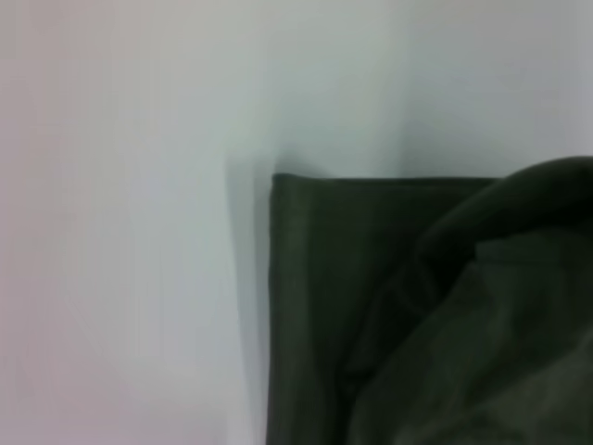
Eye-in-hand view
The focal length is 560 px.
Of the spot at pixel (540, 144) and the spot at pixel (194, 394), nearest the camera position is the spot at pixel (194, 394).
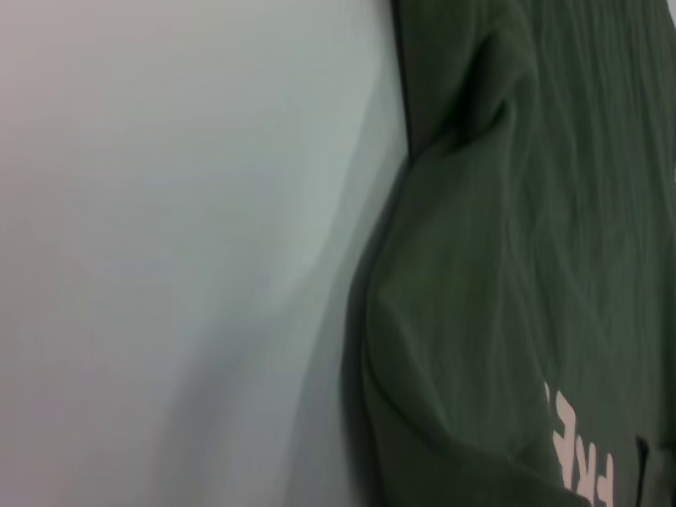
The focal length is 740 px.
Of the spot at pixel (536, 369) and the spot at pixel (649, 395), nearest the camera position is the spot at pixel (536, 369).
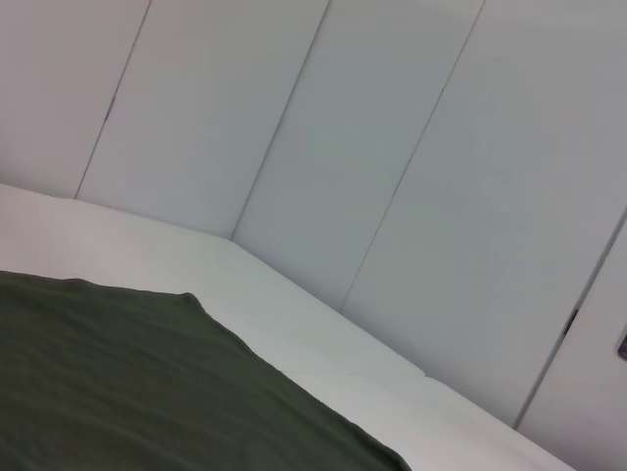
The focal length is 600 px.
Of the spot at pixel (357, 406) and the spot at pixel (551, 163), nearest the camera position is the spot at pixel (357, 406).
